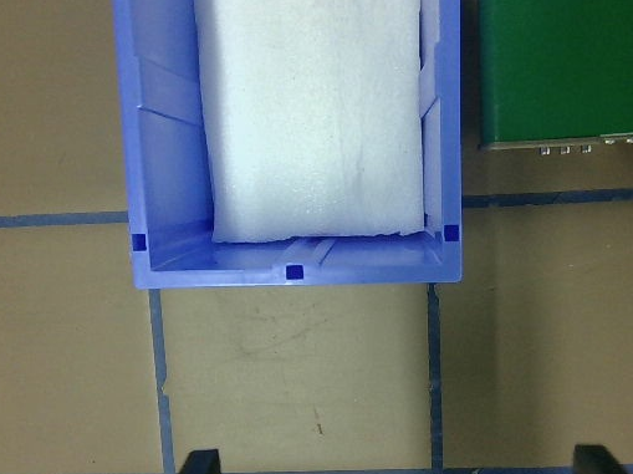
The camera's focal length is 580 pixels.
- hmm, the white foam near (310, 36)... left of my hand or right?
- Confirmed: left.
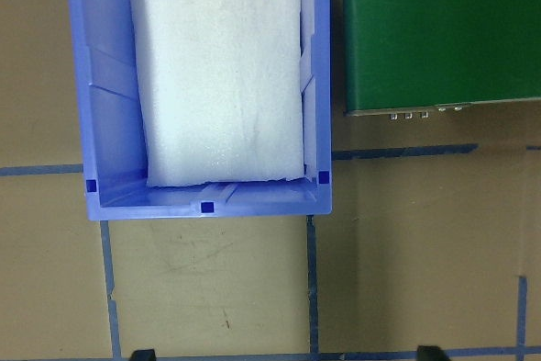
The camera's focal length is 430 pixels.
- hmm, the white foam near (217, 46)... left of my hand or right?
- Confirmed: left.
